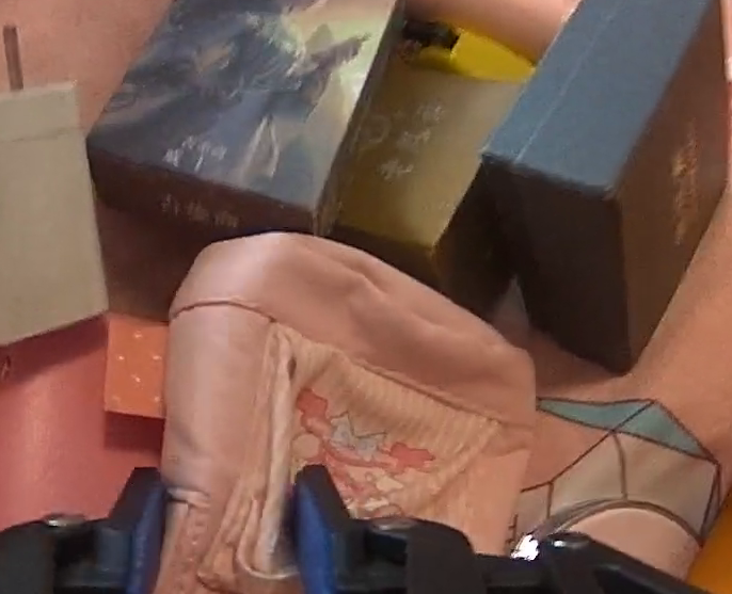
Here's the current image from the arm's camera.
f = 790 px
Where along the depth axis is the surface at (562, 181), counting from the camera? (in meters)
Around 0.160 meters

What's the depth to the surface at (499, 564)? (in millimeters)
Around 92 millimeters

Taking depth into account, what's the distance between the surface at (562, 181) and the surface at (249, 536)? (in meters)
Around 0.092 meters

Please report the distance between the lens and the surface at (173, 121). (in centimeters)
Around 17.8 centimeters

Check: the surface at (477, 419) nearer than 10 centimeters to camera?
No

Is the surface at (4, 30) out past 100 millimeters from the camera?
Yes

